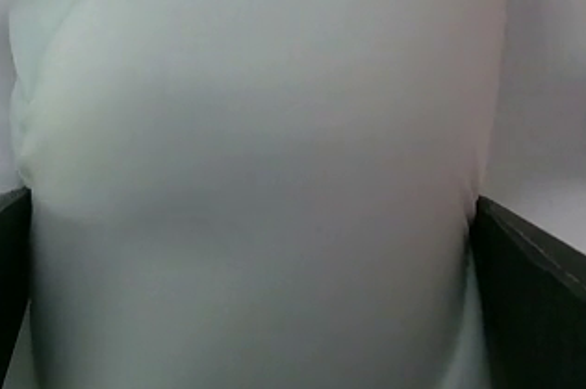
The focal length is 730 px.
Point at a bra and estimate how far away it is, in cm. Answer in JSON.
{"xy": [256, 52], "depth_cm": 12.9}
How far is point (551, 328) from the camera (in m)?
0.100
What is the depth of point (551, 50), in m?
0.184
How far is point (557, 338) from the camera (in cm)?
9.8
